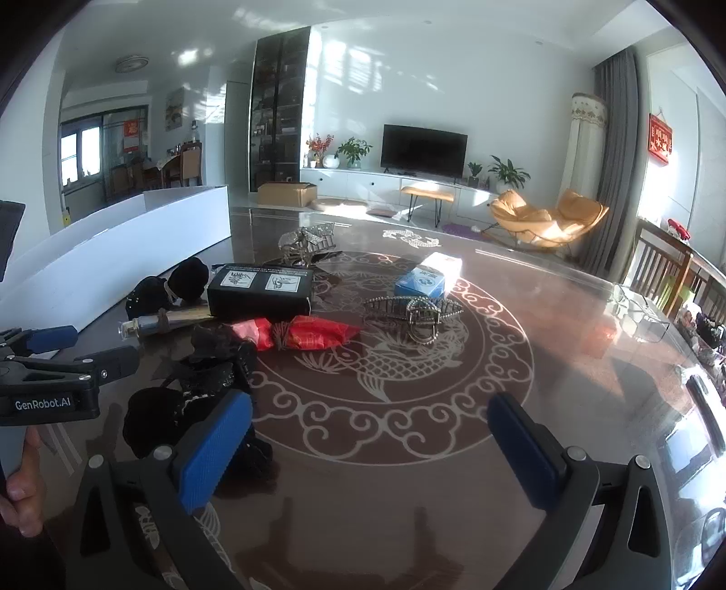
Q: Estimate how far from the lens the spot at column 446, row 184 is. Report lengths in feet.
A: 7.9
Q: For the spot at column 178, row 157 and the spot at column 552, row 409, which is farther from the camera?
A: spot at column 178, row 157
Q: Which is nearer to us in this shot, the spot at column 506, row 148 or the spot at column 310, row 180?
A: spot at column 506, row 148
